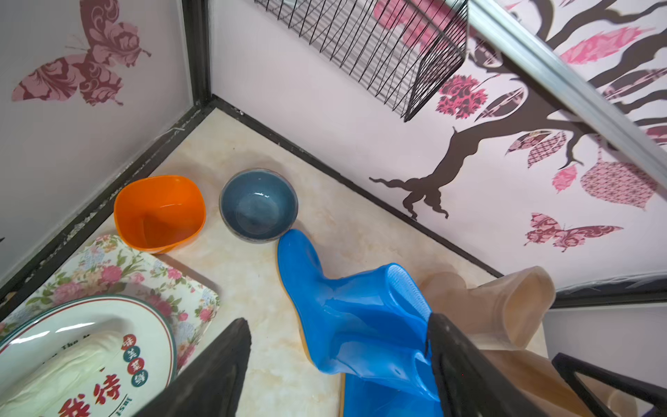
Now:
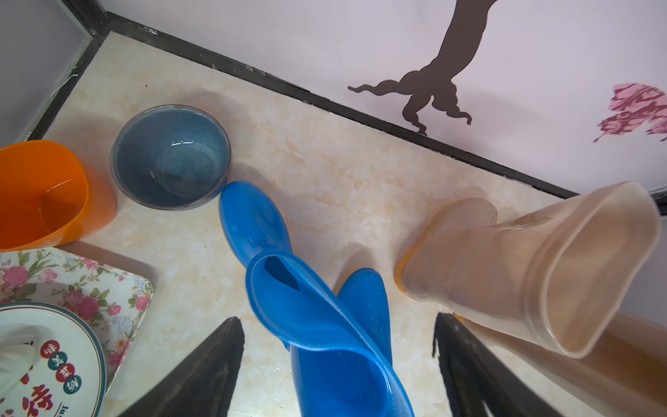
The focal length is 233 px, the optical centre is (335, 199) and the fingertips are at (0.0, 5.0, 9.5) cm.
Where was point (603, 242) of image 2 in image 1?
[529, 299]
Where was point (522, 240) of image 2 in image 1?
[485, 294]
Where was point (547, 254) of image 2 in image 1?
[500, 302]
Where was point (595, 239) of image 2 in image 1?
[526, 296]
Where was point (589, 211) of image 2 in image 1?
[519, 277]
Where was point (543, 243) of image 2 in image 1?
[497, 296]
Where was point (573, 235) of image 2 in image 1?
[513, 288]
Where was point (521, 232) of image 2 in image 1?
[483, 289]
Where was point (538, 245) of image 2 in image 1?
[495, 297]
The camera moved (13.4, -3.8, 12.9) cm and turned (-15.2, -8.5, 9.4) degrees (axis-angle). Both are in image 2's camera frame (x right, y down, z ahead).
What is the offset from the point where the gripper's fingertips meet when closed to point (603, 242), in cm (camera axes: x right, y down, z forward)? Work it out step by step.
In image 1: (529, 299)
Lens distortion: small, but non-square pixels can throw off triangulation
Depth ≈ 20.0 cm
Right of the camera ≈ 23.0 cm
Down from the camera ≈ 3.4 cm
From the fingertips = (right, down, depth) − fingertips = (23.0, 3.4, 20.0) − (0.0, 5.0, 9.5) = (23.0, -1.6, 10.5) cm
Between the fingers? no
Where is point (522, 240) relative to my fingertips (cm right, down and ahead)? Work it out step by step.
In image 1: (485, 294)
Lens distortion: small, but non-square pixels can throw off triangulation
Depth ≈ 20.1 cm
Right of the camera ≈ 16.1 cm
Down from the camera ≈ 3.3 cm
From the fingertips = (right, down, depth) − fingertips = (16.1, 3.3, 20.1) − (0.0, 5.0, 9.5) = (16.1, -1.7, 10.6) cm
Between the fingers? no
